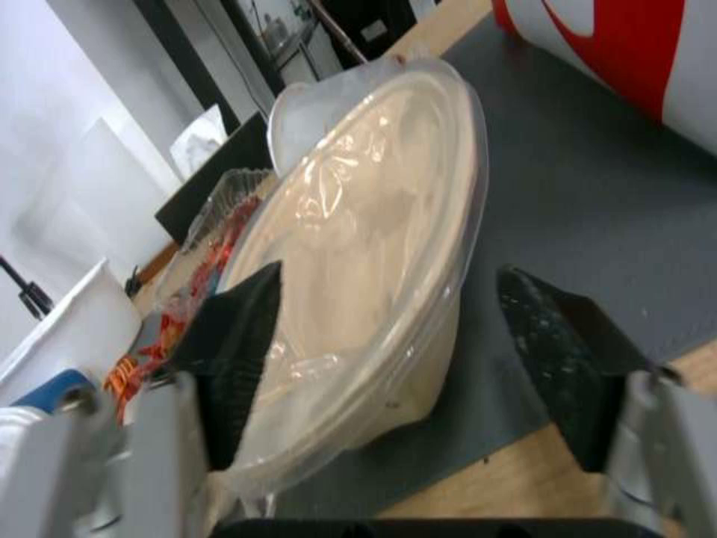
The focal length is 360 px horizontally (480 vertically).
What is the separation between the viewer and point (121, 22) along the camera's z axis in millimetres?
773

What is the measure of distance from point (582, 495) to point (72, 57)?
893 millimetres

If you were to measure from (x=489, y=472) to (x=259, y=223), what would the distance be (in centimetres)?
17.6

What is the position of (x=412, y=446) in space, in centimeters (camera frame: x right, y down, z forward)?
(2.3, 5.9, 15.7)

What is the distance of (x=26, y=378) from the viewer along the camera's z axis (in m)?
0.443

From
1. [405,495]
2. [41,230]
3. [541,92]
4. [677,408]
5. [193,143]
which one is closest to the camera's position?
[677,408]

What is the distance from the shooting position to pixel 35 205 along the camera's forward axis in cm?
79.1

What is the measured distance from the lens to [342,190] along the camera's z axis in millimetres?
244

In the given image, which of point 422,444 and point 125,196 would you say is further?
point 125,196

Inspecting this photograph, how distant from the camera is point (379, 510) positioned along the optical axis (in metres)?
0.150

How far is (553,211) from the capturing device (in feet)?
0.601

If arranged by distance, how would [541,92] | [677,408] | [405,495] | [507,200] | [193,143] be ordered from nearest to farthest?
[677,408]
[405,495]
[507,200]
[541,92]
[193,143]

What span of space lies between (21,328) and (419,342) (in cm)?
122.2

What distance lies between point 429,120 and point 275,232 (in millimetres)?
112

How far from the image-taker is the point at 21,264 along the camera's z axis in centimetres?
85.1

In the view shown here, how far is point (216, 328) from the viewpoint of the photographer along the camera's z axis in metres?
0.099

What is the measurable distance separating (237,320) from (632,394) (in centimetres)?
9.9

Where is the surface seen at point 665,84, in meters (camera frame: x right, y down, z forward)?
(0.126, -0.056, 0.147)

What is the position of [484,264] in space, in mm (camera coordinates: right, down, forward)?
(66, -1, 192)

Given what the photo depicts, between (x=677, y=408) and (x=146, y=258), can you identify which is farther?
(x=146, y=258)

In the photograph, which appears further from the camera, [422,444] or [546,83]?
[546,83]

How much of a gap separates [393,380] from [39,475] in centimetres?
7.8

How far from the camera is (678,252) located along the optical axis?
0.133m
